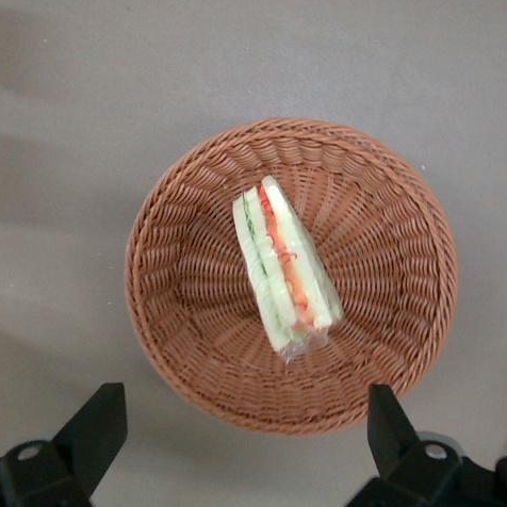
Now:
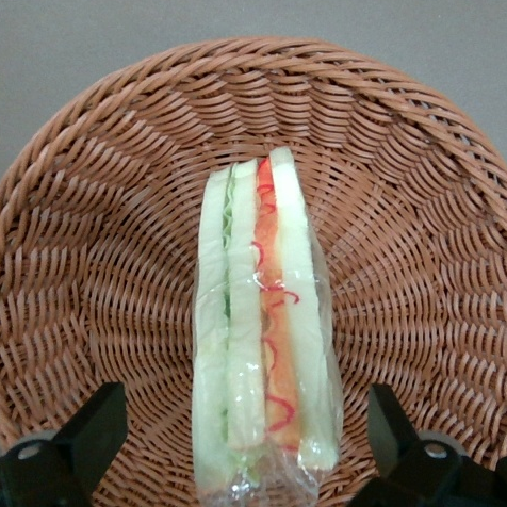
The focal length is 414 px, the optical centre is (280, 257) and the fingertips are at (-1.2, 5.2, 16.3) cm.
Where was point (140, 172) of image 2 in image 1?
[205, 197]
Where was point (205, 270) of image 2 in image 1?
[247, 255]
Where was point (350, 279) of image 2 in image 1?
[331, 234]
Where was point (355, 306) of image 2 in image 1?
[338, 250]
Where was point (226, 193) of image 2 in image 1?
[245, 211]
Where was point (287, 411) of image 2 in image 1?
[304, 307]
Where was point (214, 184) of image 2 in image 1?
[237, 208]
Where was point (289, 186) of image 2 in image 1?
[277, 198]
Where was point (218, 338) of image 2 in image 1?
[264, 285]
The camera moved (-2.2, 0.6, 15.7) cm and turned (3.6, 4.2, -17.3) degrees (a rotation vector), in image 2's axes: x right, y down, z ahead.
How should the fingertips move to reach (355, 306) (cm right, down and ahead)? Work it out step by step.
Match in image 1: (338, 250)
Lens distortion: small
With the camera's turn undone = (338, 250) rotated by (-3.6, -4.2, 17.3) degrees = (303, 289)
Disparity in x = 303 - 355 = -52 px
Pixels from centre = 303 - 280 = 23 px
Depth = (focal length × move right - pixels from centre × move ahead) / disparity = (414 × (-2.2) - 23 × 15.7) / (-52) = (-910.8 - 361.1) / (-52) = -1271.9 / (-52) = 24.5 cm
Right of the camera = (x - centre x) × depth / focal length = (355 - 280) × 24.5 / 414 = 4.4 cm
Down from the camera = (y - centre y) × depth / focal length = (306 - 257) × 24.5 / 414 = 2.9 cm
Offset = (right, down, depth) - fingertips = (4.4, 2.9, 24.5) - (-1.2, 5.2, 16.3) = (5.6, -2.3, 8.2) cm
Between the fingers? no
